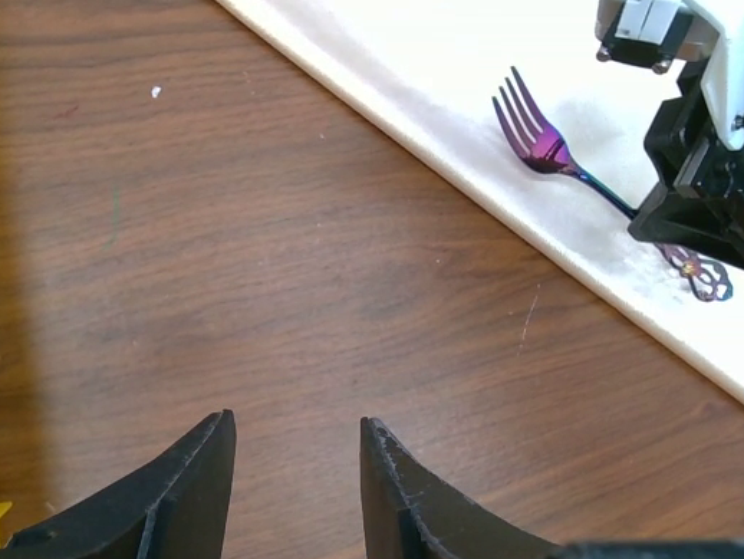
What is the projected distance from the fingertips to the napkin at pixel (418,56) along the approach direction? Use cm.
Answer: 24 centimeters
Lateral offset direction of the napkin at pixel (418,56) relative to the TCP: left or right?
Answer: Right
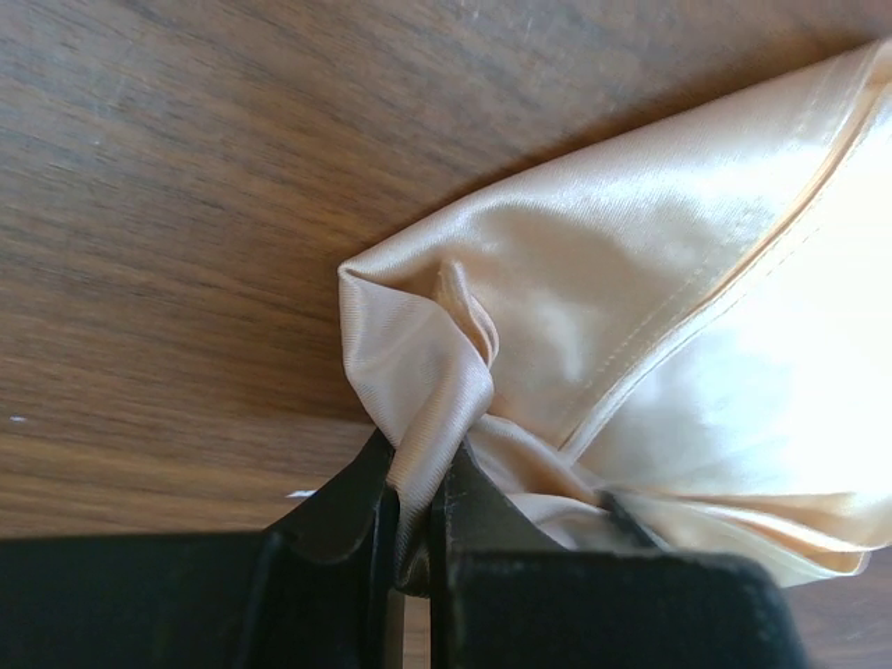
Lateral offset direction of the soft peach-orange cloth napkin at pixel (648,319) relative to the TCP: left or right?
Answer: Right
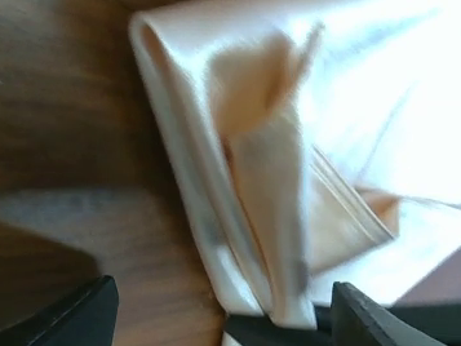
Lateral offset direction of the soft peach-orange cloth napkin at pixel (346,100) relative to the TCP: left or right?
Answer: Right
